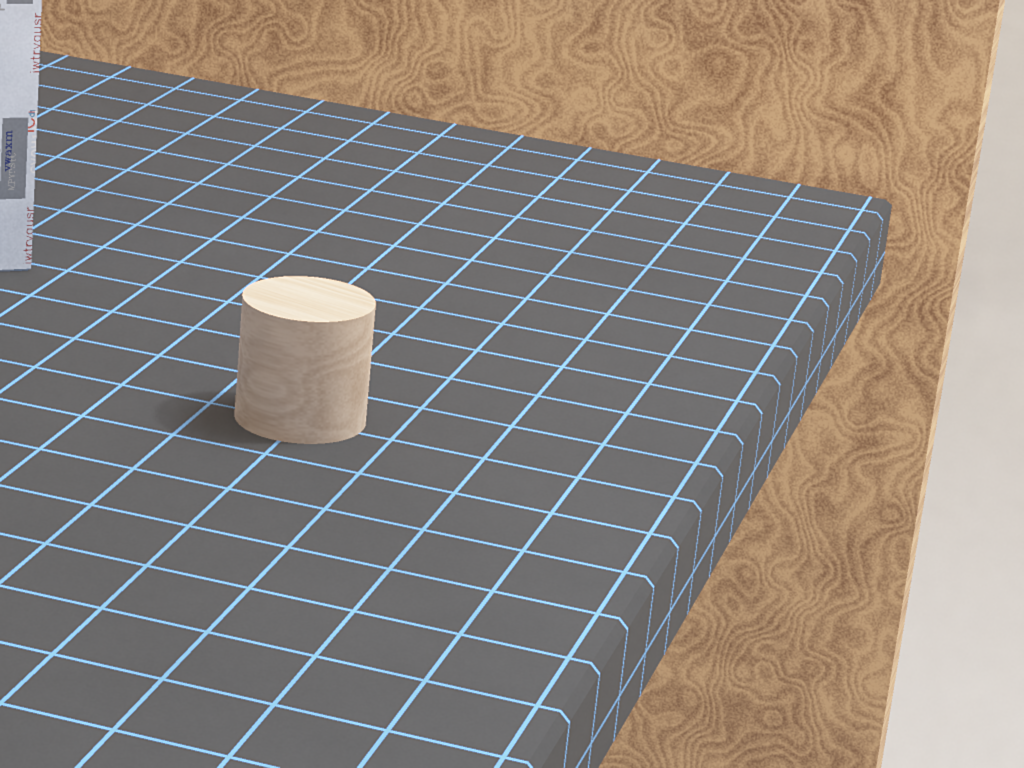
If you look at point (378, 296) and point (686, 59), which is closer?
point (378, 296)

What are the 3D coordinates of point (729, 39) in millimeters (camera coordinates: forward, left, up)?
(1029, -78, 123)

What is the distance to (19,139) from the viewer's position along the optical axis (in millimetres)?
736

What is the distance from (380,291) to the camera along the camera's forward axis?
0.763m

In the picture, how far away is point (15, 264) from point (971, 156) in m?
0.400

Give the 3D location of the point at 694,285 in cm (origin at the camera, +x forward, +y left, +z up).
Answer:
(79.3, -5.0, 2.7)

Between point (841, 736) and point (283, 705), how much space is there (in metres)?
0.595

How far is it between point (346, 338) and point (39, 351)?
0.292ft

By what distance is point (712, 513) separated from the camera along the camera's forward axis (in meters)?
0.666

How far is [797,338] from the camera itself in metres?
0.761

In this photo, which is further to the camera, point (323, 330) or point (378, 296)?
point (378, 296)

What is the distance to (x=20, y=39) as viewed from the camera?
72.7cm

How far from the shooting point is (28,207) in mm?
744

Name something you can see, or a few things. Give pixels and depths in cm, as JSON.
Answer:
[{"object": "cylinder", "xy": [304, 359], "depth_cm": 65.2}]

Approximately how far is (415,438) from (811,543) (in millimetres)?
437

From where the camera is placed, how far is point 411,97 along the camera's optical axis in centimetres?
107.0

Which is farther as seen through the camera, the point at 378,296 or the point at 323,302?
the point at 378,296

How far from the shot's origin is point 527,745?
1.750 ft
